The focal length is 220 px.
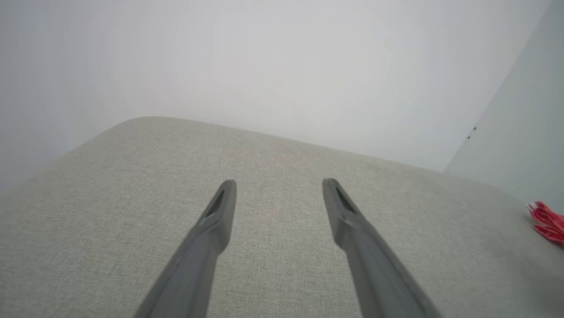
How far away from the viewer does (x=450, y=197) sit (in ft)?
1.443

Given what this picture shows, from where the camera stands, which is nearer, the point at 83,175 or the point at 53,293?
the point at 53,293

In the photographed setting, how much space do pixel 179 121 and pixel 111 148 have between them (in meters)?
0.171

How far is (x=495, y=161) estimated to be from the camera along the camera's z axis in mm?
801

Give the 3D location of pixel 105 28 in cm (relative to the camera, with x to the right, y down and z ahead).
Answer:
(-47.4, -32.7, 56.6)

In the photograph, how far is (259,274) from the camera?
0.223 meters

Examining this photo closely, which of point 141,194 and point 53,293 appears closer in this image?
point 53,293

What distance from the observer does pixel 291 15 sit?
0.554 m

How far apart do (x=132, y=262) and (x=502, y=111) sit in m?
1.067

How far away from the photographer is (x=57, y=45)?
1.889 feet

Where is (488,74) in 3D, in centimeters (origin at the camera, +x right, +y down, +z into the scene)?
(64.6, -23.6, 65.4)

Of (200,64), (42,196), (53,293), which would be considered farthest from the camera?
(200,64)

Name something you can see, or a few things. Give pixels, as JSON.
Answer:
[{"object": "garment", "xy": [546, 220]}]

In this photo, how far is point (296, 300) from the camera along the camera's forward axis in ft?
0.695

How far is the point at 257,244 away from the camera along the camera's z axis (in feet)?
0.824

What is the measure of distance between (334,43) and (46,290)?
2.249 feet

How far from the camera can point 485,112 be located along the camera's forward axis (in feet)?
2.359

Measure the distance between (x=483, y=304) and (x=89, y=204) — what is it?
491mm
